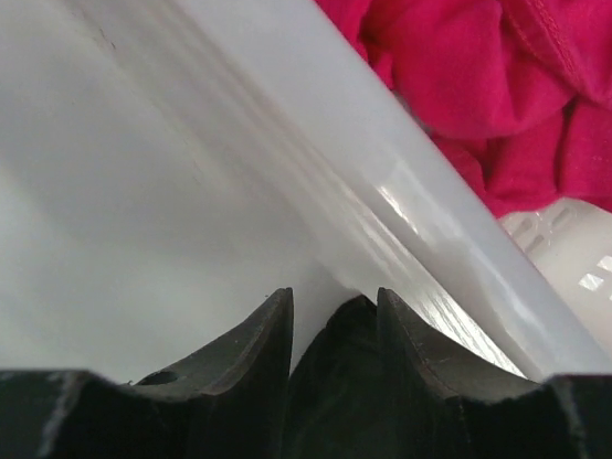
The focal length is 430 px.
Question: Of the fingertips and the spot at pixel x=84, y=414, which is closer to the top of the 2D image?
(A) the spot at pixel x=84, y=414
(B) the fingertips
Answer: B

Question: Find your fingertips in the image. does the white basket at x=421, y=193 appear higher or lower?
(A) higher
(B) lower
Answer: A

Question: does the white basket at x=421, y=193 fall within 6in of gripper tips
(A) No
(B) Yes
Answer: B

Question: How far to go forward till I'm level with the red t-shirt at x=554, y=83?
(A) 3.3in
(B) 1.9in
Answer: B

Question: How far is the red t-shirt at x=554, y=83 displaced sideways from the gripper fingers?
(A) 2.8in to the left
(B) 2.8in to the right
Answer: B

